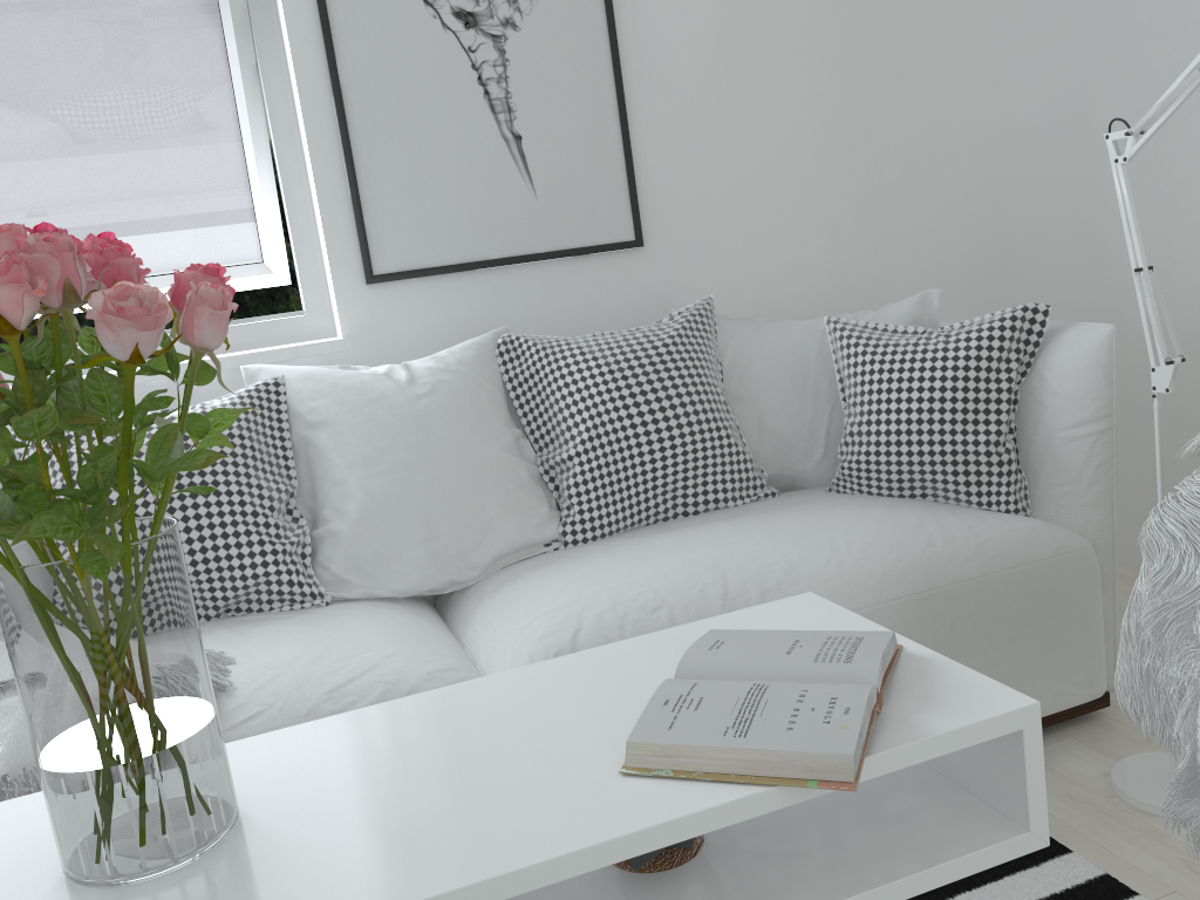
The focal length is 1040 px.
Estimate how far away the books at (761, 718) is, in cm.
112.6
